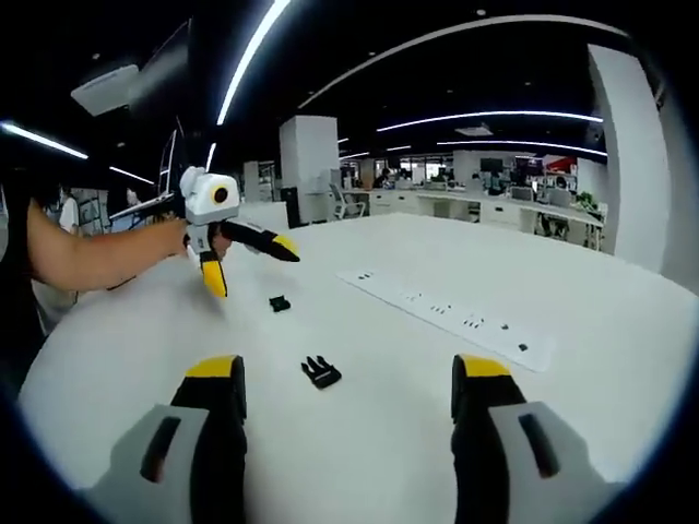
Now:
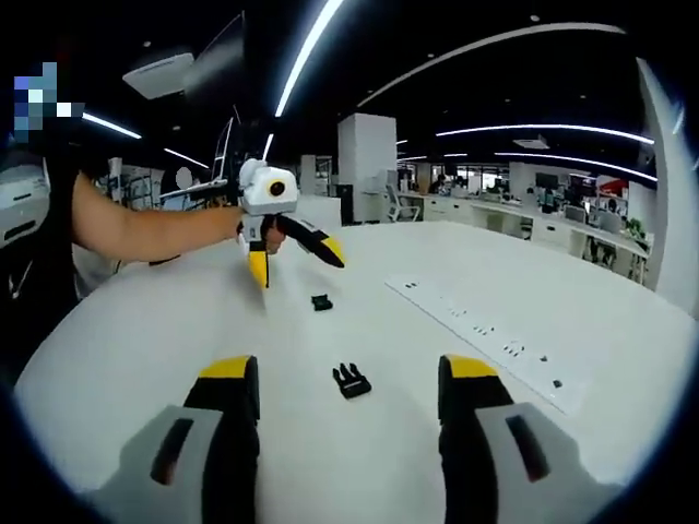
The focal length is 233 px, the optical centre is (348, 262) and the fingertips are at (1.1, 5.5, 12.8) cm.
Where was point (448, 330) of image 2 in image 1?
[405, 312]
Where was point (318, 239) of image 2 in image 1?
[267, 239]
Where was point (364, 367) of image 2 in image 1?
[331, 358]
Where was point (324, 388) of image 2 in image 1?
[296, 381]
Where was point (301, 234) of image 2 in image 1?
[249, 236]
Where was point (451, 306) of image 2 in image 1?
[403, 290]
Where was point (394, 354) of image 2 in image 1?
[357, 342]
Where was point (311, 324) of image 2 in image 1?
[273, 325]
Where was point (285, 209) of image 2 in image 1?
[229, 214]
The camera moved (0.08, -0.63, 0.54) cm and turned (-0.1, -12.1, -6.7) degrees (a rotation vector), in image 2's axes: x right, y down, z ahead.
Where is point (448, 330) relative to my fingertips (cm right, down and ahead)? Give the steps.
Match in image 1: (405, 312)
Lens distortion: small
Corrected for the turn = (405, 312) rotated by (0.1, 12.1, 6.7) degrees = (454, 325)
Shift in x = 454 − 448 = 6 px, too small to triangulate
Depth ≈ 21.2 cm
Right of the camera ≈ 10.1 cm
Down from the camera ≈ 6.9 cm
Offset = (right, down, depth) − fingertips = (10.1, 6.9, 21.2) − (1.1, 5.5, 12.8) = (9.0, 1.4, 8.4) cm
Between the fingers? no
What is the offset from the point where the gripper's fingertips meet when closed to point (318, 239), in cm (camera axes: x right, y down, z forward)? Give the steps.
Match in image 1: (267, 239)
Lens distortion: small
Corrected for the turn = (267, 239) rotated by (0.1, 12.1, 6.7) degrees = (322, 234)
Shift in y = 234 − 239 = -5 px, too small to triangulate
Depth ≈ 31.6 cm
Right of the camera = (x − centre x) × depth / focal length = (318 − 348) × 31.6 / 233 = -4.1 cm
Down from the camera = (y − centre y) × depth / focal length = (239 − 262) × 31.6 / 233 = -3.1 cm
Offset = (right, down, depth) − fingertips = (-4.1, -3.1, 31.6) − (1.1, 5.5, 12.8) = (-5.2, -8.6, 18.8) cm
Between the fingers? no
